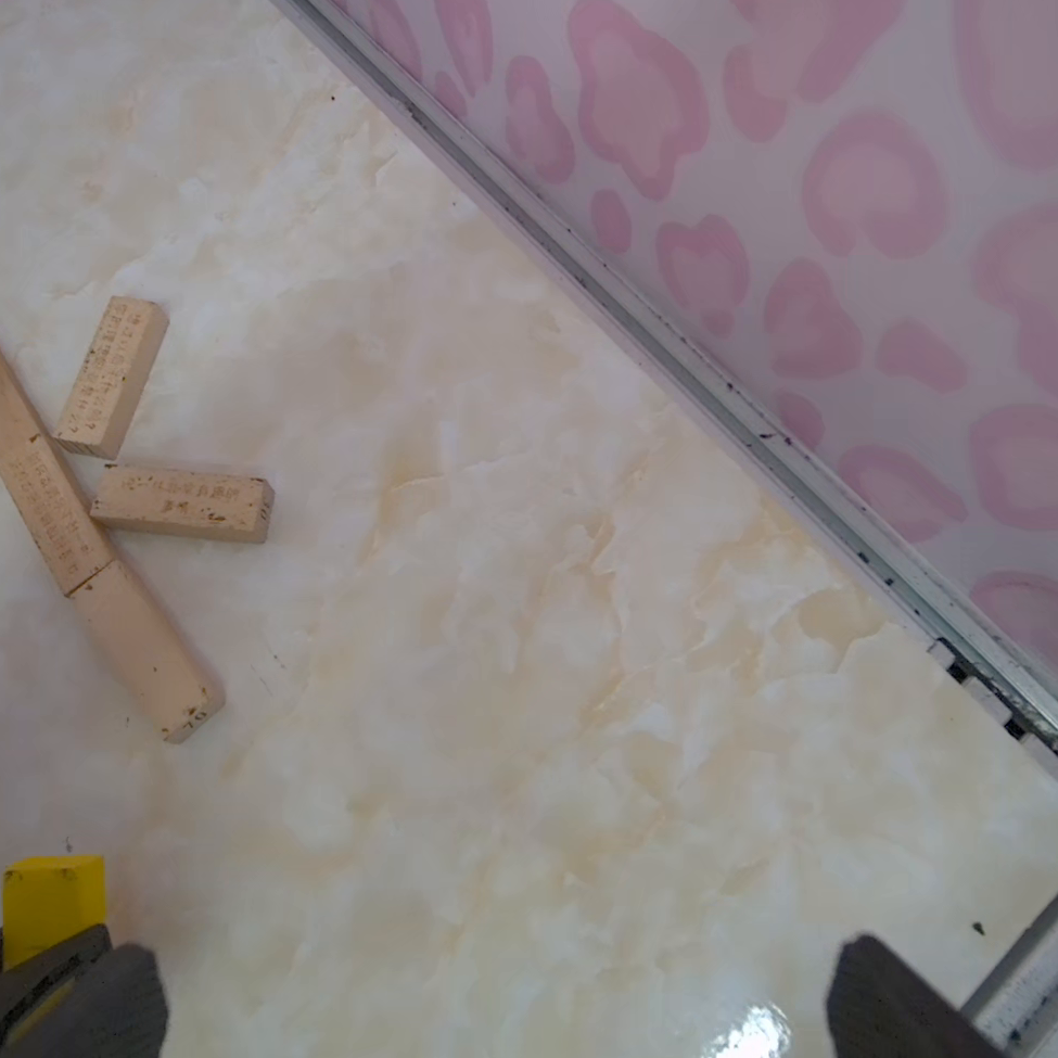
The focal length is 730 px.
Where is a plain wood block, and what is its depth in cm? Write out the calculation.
Position in the image: (162, 673)
Endpoints: (92, 578), (200, 723)
Size in pixels = √((200 - 92)² + (723 - 578)²) = 181 px
Physical size ≈ 7.8 cm
Distance from the camera = focal length · physical size / size in pixels = 730 · 7.8 / 181 = 31.5 cm
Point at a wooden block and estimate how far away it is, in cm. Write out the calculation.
Position in the image: (134, 320)
Endpoints: (80, 453), (146, 301)
Size in pixels = √((146 - 80)² + (453 - 301)²) = 166 px
Physical size ≈ 7.9 cm
Distance from the camera = focal length · physical size / size in pixels = 730 · 7.9 / 166 = 34.7 cm
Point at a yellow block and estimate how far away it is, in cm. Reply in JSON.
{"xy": [53, 890], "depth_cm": 25.0}
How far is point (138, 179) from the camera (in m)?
0.40
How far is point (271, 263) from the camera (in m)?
0.38
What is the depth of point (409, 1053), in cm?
26.8
